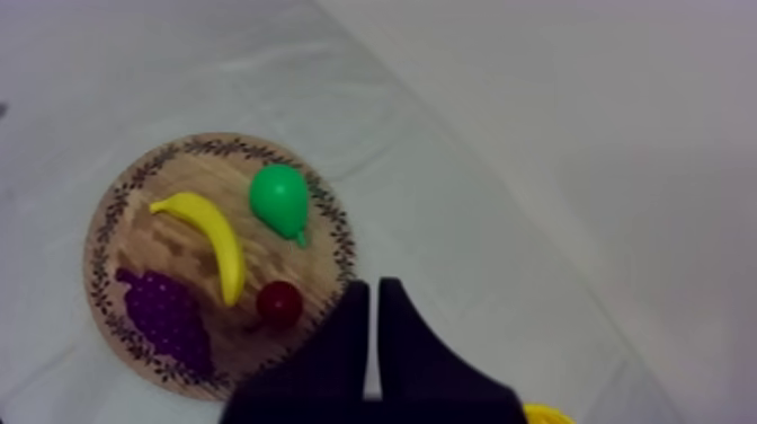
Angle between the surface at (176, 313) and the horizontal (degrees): 5
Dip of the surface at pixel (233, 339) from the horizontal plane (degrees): 8
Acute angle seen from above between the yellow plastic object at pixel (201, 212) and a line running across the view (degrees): 44
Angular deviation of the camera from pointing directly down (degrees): 29
